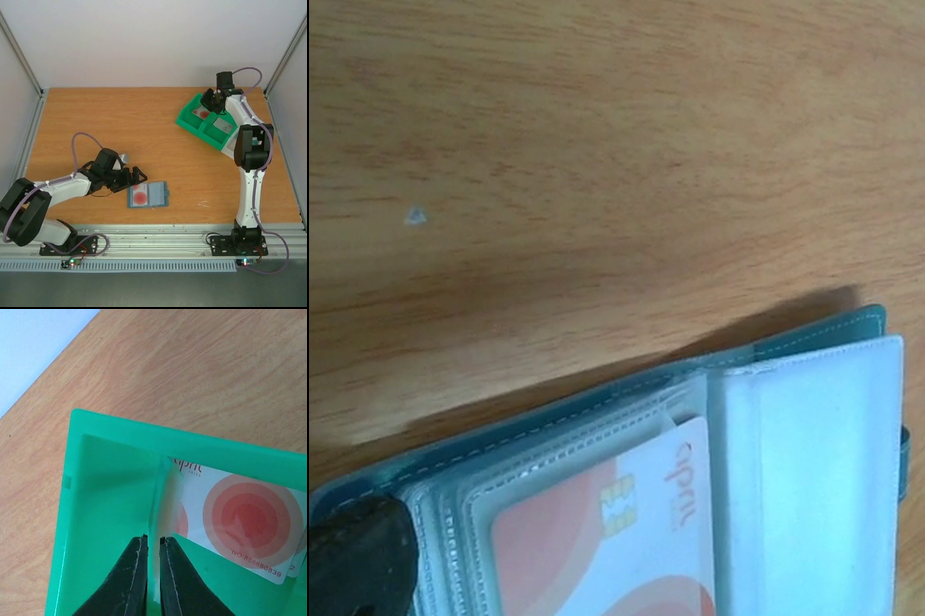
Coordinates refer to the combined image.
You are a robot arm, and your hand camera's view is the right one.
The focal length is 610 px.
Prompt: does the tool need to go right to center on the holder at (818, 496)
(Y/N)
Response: Y

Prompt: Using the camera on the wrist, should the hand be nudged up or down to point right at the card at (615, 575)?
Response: down

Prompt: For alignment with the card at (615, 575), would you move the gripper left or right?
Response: left

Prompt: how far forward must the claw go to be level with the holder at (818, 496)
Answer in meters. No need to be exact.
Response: 0.06

